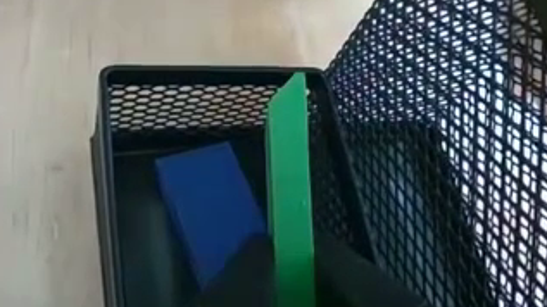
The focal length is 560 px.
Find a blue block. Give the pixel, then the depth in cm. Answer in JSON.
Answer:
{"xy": [209, 206], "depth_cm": 13.8}

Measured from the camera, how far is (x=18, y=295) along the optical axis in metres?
0.13

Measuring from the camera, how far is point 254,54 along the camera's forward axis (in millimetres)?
177

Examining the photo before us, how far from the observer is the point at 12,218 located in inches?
5.22

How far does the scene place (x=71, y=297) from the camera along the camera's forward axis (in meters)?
0.13

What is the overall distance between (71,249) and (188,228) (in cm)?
2.9

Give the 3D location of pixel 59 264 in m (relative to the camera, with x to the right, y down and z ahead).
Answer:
(-0.051, 0.027, 0.132)

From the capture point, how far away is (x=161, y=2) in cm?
17.4

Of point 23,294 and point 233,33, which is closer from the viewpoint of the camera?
point 23,294

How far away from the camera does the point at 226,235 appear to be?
13.7 centimetres

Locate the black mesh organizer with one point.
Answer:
[218, 104]

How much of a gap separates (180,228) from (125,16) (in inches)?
2.78

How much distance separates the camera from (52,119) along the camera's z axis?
0.15m

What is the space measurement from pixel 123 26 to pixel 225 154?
0.05 metres

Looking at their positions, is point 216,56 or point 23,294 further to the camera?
point 216,56

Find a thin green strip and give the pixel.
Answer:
(290, 226)

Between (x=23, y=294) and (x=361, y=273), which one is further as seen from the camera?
(x=23, y=294)

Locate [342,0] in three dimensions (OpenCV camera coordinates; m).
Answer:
(0.024, -0.054, 0.200)

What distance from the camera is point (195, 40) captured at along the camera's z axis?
0.565 ft

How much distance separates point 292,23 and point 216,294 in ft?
0.42
